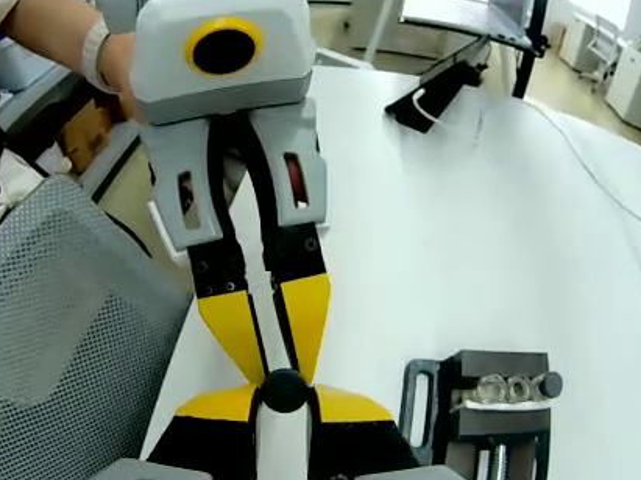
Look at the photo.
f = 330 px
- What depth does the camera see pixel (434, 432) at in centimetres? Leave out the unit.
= 20.0
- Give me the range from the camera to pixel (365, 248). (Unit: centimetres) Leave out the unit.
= 30.8
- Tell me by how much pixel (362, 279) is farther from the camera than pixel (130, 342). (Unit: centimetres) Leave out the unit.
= 5.6
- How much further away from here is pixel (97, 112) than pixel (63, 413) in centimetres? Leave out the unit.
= 111.0
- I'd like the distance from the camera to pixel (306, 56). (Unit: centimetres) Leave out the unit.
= 11.7
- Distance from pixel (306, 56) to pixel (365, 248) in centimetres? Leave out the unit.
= 21.2
